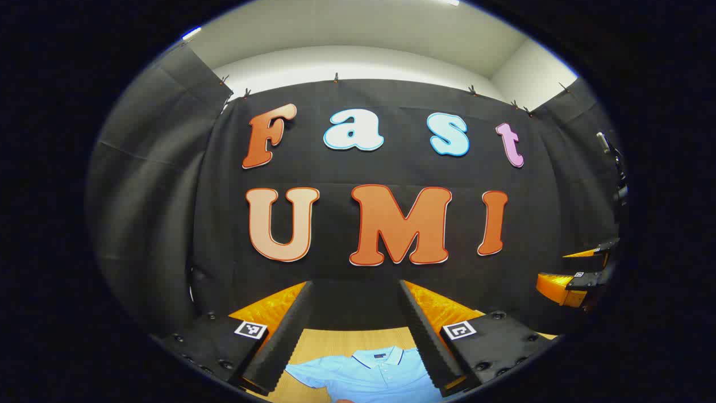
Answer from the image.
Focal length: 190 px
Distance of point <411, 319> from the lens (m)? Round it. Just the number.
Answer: 0.10
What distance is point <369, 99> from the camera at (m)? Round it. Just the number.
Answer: 0.79
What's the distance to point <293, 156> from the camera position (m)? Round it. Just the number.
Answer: 0.72
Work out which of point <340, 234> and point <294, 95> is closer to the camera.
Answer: point <340, 234>
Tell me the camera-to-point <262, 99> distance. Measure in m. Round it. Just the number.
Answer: 0.85
